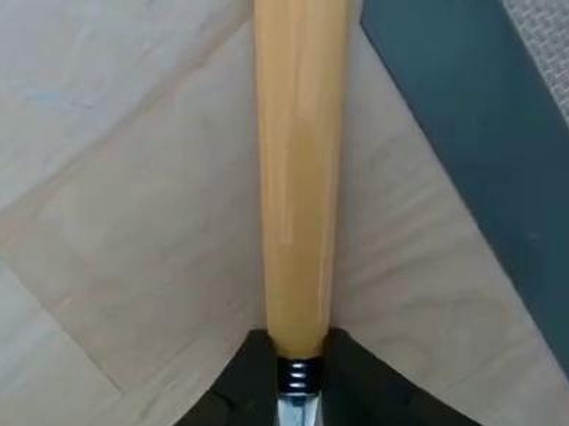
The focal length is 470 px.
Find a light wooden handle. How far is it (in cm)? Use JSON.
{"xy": [301, 25], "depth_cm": 8.9}
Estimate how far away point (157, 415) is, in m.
0.118
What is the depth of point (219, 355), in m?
0.113
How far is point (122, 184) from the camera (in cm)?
10.5
